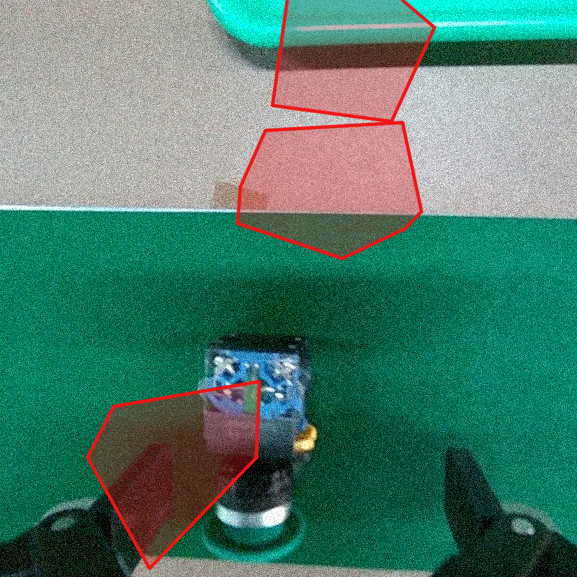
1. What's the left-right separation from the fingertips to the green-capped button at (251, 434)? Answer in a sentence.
That's 20 millimeters to the left.
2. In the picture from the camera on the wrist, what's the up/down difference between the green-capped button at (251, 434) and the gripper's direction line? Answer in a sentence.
Nudge it 13 millimeters up.
